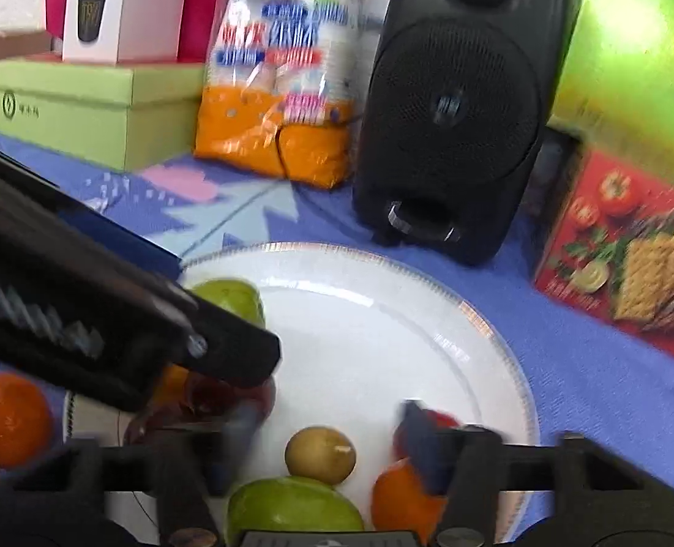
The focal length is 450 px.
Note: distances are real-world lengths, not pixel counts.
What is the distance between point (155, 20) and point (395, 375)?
40.7 cm

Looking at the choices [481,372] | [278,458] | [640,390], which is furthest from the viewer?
[640,390]

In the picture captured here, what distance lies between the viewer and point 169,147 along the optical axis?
15.49 inches

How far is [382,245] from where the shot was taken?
1.072 feet

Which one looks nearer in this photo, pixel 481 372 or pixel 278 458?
pixel 278 458

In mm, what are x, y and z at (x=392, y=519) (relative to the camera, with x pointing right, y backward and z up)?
(18, -134, -81)

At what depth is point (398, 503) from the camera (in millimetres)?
136

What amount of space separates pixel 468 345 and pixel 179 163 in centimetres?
30.3

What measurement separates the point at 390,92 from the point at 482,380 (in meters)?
0.193

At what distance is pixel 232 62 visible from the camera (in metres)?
0.350

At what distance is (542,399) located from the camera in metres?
0.224

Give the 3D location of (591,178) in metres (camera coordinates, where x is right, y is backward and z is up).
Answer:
(0.162, -0.254, 0.062)

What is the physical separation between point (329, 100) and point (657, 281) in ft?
0.932

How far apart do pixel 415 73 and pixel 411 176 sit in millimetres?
71

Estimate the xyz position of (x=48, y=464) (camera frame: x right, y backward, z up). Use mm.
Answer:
(-54, -68, -35)

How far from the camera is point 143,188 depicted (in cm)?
34.7

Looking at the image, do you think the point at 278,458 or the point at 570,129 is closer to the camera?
the point at 278,458

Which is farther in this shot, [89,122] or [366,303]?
[89,122]

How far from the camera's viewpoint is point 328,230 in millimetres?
332

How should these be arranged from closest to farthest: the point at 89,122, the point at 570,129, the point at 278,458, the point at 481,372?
the point at 278,458, the point at 481,372, the point at 570,129, the point at 89,122

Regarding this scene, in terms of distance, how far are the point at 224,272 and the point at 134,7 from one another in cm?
30.7

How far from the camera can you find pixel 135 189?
1.121ft

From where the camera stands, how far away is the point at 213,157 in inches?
15.29
